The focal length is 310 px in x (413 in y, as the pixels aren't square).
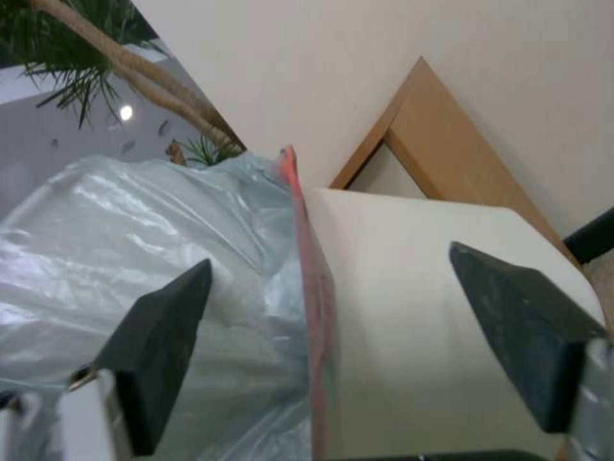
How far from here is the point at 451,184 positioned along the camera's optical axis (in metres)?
0.35

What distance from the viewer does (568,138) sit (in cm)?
57.0

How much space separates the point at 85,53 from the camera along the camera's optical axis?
1.47m

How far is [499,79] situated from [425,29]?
0.15 metres

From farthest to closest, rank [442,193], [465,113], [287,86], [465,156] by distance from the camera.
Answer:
1. [287,86]
2. [465,113]
3. [465,156]
4. [442,193]

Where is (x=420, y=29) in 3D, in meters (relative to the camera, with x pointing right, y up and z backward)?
(0.216, 0.290, -0.593)

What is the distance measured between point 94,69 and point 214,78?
1134 millimetres

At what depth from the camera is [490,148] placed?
571mm

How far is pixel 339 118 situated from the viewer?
71.8 cm

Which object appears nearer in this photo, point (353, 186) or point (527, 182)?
point (353, 186)

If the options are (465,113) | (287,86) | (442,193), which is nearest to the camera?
(442,193)

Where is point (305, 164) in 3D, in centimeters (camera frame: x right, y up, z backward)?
(-0.5, 12.7, -79.6)

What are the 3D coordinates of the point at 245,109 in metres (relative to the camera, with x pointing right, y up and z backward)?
(-0.159, 0.237, -0.806)

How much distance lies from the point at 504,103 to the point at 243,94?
579 mm

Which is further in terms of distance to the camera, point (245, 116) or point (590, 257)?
point (245, 116)

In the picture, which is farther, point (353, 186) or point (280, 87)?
point (280, 87)

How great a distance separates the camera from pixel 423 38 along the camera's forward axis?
597 millimetres

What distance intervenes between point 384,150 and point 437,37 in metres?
0.37

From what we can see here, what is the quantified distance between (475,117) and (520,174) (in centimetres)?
12.7

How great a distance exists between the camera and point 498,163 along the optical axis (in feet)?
1.81

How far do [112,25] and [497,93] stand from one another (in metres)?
1.91

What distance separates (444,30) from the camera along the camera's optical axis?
1.902 feet

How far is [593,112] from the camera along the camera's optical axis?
0.54m
